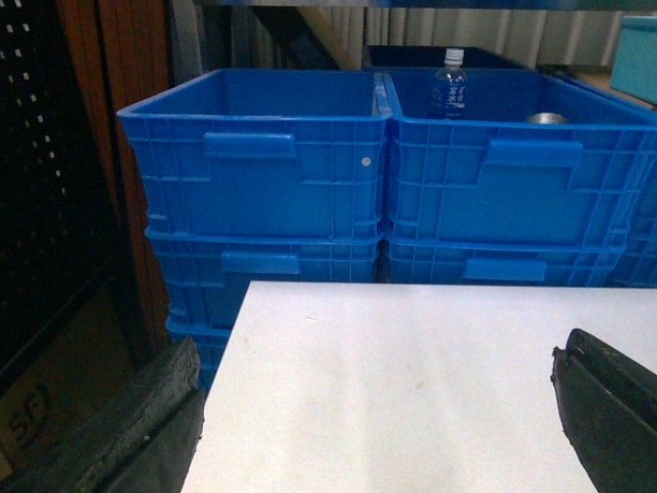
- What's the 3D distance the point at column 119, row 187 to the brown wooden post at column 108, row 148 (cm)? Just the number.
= 8.5
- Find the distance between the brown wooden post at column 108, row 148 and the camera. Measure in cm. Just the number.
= 91.1
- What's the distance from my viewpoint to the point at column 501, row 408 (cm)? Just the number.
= 38.8
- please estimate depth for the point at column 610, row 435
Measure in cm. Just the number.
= 8.2
